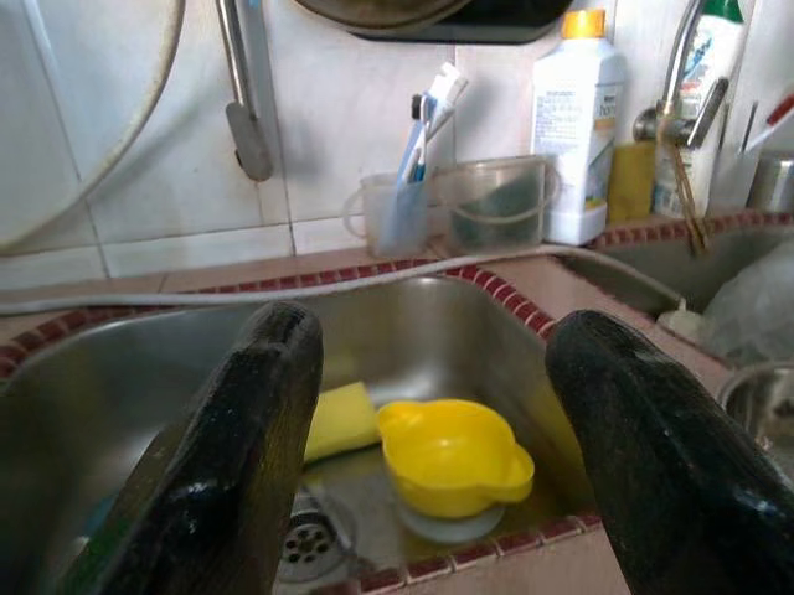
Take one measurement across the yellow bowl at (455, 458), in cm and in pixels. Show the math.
True size ≈ 10.3 cm
Edge pixels: (452, 400), (460, 518)
Size in the image = √((460 - 452)² + (518 - 400)²) = 118 px
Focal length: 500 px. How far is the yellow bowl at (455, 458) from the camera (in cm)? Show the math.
Depth = focal length × true size / size in the image = 500 × 10.3 / 118 = 43.6 cm
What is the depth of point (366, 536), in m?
0.402
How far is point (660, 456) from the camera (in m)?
0.064
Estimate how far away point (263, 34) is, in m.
0.463
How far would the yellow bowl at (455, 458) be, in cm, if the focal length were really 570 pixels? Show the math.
Depth = focal length × true size / size in the image = 570 × 10.3 / 118 = 49.8 cm
